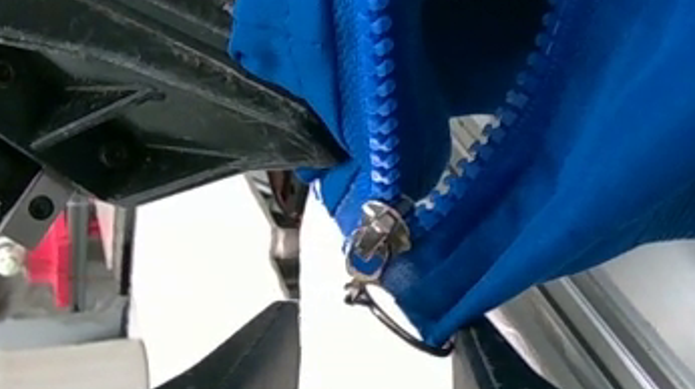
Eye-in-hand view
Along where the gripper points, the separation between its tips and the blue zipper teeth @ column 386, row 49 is 1.8 centimetres.
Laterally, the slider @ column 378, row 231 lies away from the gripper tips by 0.2 centimetres to the right.
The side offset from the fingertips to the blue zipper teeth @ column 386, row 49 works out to 0.3 centimetres to the right.
